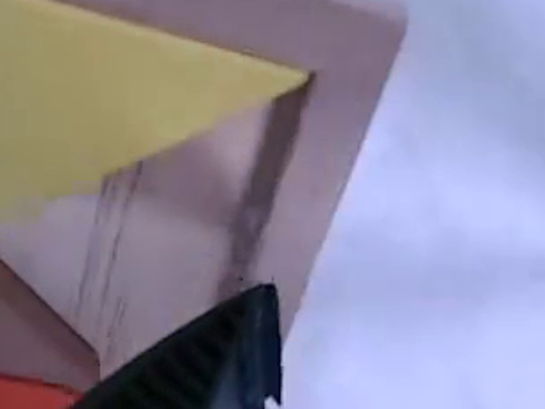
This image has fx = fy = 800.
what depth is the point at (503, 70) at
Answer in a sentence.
In camera coordinates, the point at (503, 70) has a depth of 11.3 centimetres.
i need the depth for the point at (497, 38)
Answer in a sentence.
The distance from the camera to the point at (497, 38) is 11.0 centimetres.
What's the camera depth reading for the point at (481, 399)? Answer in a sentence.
The point at (481, 399) appears at a camera distance of 15.1 centimetres.
